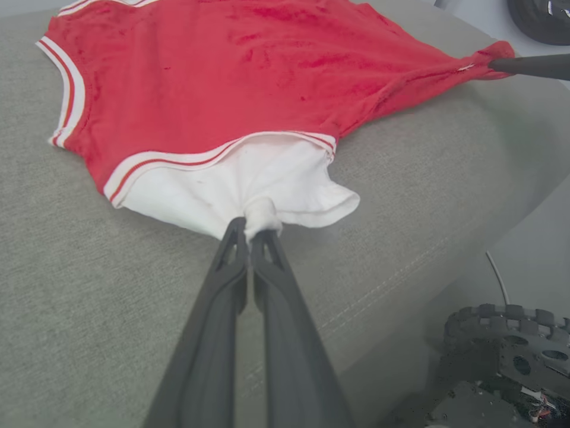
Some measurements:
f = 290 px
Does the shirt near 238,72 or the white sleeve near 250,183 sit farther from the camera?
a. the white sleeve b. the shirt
b.

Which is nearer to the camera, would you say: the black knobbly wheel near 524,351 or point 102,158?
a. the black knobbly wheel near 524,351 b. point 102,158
b.

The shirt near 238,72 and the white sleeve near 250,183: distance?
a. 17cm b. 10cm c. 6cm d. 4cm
a.

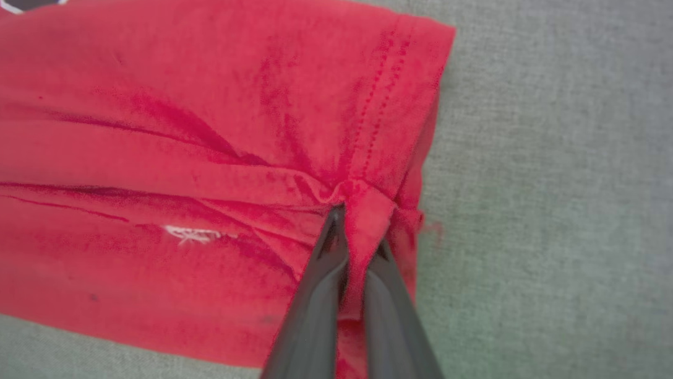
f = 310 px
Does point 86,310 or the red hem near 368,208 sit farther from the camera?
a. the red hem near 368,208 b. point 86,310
b.

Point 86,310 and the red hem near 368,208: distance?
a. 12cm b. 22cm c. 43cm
a.

